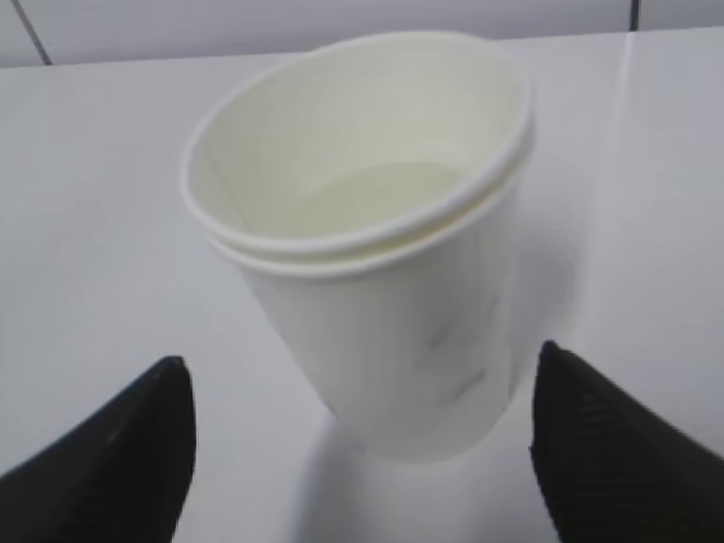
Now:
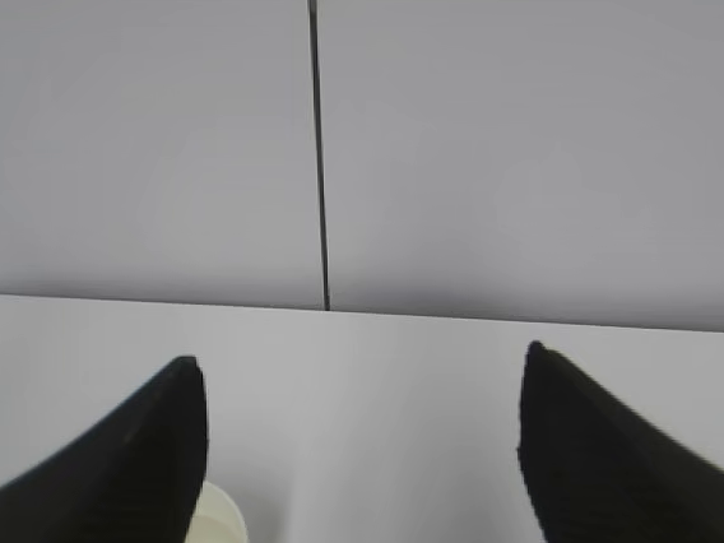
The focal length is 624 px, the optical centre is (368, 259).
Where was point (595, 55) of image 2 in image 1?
out of view
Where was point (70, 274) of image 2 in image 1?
[271, 26]
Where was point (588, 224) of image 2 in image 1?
out of view
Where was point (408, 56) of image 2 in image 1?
out of view
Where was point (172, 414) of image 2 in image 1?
on the gripper
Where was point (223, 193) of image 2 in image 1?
out of view
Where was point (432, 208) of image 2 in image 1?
out of view
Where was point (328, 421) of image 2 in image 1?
[644, 147]
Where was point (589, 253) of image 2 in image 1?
out of view
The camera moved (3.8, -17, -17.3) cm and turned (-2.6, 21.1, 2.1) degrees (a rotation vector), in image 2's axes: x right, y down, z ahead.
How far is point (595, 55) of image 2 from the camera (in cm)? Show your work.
Same point in image 1: out of view, so can't triangulate
Estimated depth ≈ 35.5 cm
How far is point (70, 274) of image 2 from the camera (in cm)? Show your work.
Same point in image 1: (271, 26)
Lens distortion: small
With the camera's turn undone = (271, 26) rotated by (2.6, -21.1, -2.1) degrees = (-8, -35)
Disparity in y = -35 - 274 = -309 px
Pixels from centre = -35 - 259 = -294 px
Depth = (focal length * move down - pixels from centre * move ahead) / disparity = (624 * (-17) - (-294) * (-17.3)) / (-309) = (-10608 - 5086.2) / (-309) = -15694.2 / (-309) = 50.8 cm
